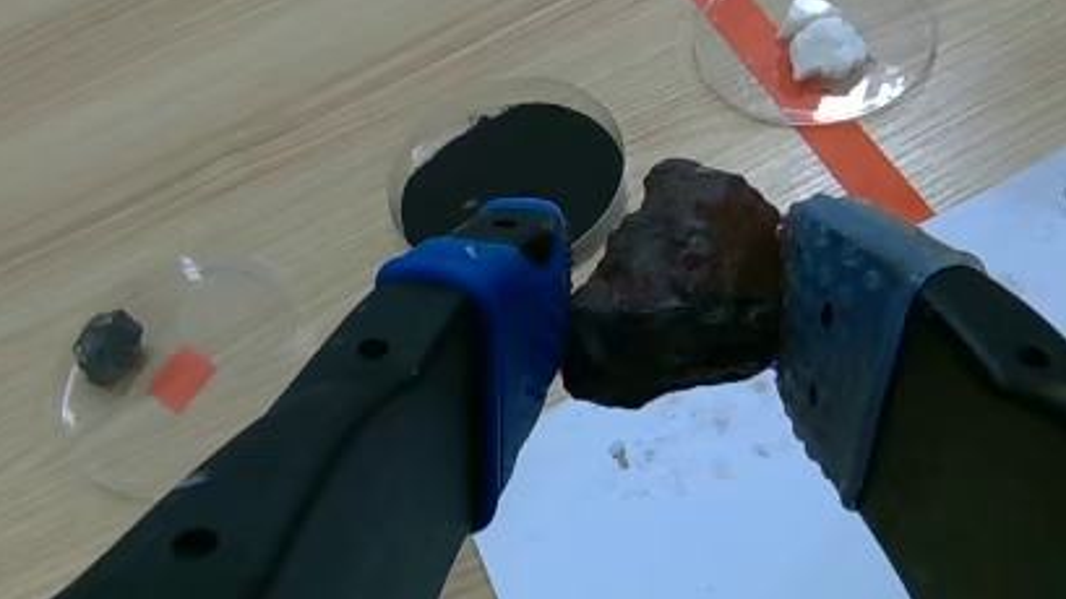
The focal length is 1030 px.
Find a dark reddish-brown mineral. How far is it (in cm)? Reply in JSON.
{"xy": [681, 290], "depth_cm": 13.6}
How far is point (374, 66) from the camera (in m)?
0.434
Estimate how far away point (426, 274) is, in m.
0.117
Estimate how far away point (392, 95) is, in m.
0.423
